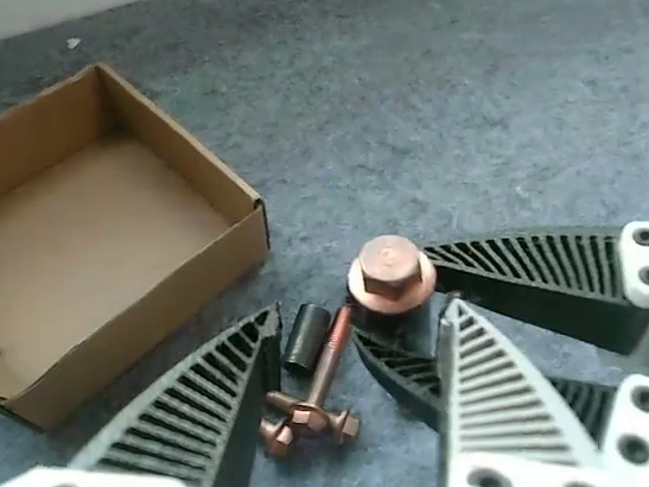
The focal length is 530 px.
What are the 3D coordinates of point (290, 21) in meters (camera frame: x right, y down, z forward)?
(-0.028, -0.180, 0.435)

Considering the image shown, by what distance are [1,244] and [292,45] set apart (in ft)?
0.820

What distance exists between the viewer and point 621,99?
393 mm

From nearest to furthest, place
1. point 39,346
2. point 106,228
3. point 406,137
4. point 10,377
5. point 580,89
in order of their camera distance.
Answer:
1. point 10,377
2. point 39,346
3. point 106,228
4. point 406,137
5. point 580,89

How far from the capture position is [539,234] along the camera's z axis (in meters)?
0.138

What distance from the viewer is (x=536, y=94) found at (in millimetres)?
394

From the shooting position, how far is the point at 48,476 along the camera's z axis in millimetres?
75

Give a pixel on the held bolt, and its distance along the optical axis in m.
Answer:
[390,273], 0.123 m

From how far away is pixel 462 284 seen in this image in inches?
5.65

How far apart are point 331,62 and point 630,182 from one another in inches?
8.82

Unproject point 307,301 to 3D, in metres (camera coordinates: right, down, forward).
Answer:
(-0.009, 0.032, 0.301)

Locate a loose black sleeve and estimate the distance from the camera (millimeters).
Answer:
[311, 335], 274 millimeters

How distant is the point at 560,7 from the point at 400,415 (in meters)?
0.371

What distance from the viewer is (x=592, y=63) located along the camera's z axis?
1.356 feet

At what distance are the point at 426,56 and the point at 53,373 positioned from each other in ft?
1.099

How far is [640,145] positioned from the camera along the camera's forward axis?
0.369 m

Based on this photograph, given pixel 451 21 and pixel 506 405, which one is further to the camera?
pixel 451 21

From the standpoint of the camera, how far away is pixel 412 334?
0.137m

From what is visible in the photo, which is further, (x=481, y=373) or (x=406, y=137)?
(x=406, y=137)
